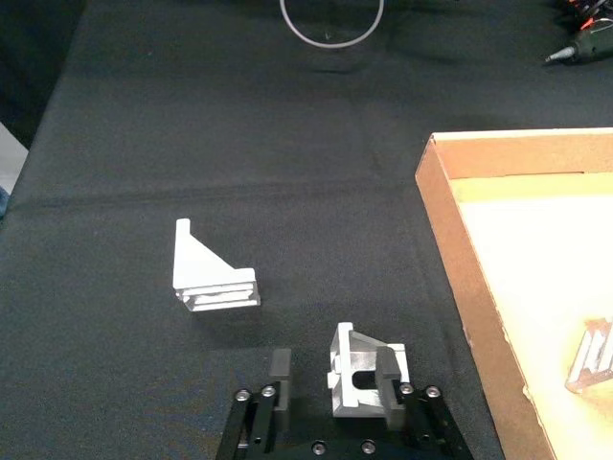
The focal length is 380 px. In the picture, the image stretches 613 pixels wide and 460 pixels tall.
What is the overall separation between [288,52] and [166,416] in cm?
30.6

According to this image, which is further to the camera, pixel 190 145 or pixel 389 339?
pixel 190 145

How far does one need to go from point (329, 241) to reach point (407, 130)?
12.3cm

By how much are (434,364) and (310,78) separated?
0.25 m

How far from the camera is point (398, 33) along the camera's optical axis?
372mm

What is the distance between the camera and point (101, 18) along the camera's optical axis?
13.98 inches

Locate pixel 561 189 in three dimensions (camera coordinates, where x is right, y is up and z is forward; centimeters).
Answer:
(18.7, 3.0, 27.3)

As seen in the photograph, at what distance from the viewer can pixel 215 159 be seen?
0.27 meters

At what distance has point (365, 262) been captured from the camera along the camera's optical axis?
0.763 ft

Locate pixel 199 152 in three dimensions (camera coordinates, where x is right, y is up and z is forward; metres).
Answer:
(-0.077, 0.057, 0.274)

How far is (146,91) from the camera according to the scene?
30.6 centimetres

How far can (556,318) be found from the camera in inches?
8.68

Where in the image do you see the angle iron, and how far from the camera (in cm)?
[351, 360], 17.7 cm

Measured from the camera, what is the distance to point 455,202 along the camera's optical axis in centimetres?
21.7

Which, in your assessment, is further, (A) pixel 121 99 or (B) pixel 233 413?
(A) pixel 121 99

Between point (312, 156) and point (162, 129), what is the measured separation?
11.6 cm

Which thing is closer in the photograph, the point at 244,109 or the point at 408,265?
the point at 408,265

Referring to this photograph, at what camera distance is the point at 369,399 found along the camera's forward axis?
0.545 feet
